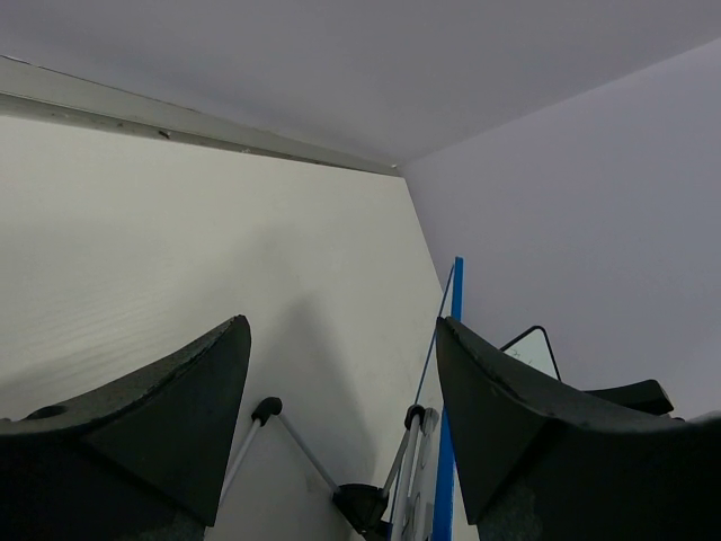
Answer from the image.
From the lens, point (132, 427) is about 7.2 cm away.
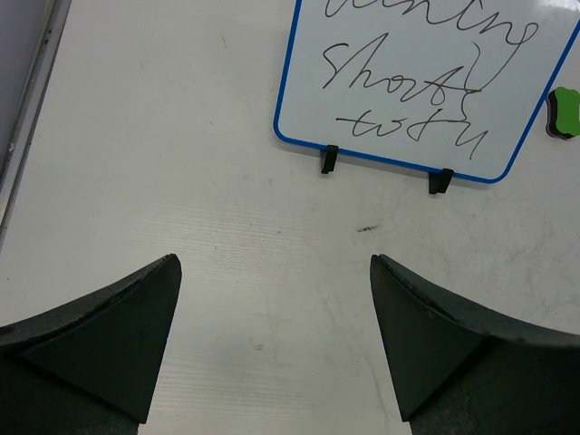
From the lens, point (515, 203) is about 47.3 cm away.
